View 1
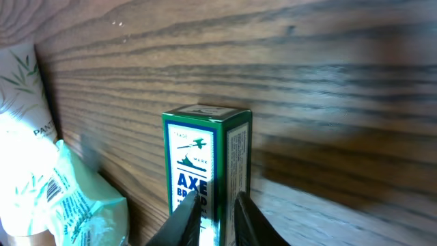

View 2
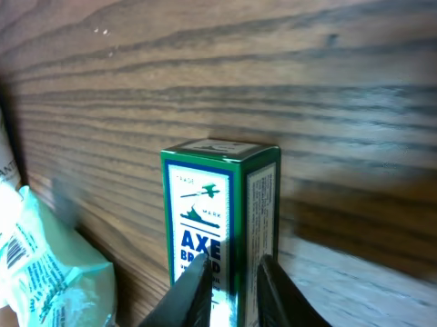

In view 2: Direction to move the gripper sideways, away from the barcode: right.
